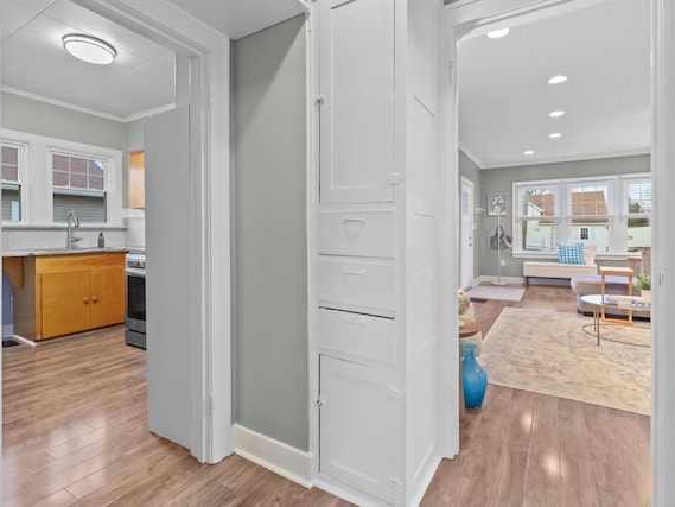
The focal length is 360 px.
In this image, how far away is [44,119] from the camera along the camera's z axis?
13.0ft

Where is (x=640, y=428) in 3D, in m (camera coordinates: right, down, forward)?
(1.75, 1.01, 2.15)

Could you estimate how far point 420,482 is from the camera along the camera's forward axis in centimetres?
158

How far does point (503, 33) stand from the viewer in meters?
2.92

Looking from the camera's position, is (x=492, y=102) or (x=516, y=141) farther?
(x=516, y=141)

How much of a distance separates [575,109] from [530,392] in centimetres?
406

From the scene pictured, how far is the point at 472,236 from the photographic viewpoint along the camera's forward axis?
7.94 metres

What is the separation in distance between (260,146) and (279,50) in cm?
45

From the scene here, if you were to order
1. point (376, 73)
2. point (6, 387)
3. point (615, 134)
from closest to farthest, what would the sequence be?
point (376, 73) < point (6, 387) < point (615, 134)

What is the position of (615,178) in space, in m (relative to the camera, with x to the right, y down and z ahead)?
(5.59, -1.51, 7.47)

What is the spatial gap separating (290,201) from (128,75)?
113 inches

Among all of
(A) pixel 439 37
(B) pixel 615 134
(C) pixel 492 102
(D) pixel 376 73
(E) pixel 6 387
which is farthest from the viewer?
(B) pixel 615 134

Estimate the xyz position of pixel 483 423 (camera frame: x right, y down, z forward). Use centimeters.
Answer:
(88, 102, 221)

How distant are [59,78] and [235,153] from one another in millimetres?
2948

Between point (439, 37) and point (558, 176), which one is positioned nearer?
point (439, 37)

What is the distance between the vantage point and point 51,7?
7.67ft

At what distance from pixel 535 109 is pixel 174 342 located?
510cm

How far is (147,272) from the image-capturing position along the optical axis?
2.04 m

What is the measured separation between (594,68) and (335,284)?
3820mm

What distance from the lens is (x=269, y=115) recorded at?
5.75 ft

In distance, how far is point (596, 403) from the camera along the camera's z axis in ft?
8.06

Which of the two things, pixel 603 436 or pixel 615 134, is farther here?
pixel 615 134

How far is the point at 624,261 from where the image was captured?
7.48 meters
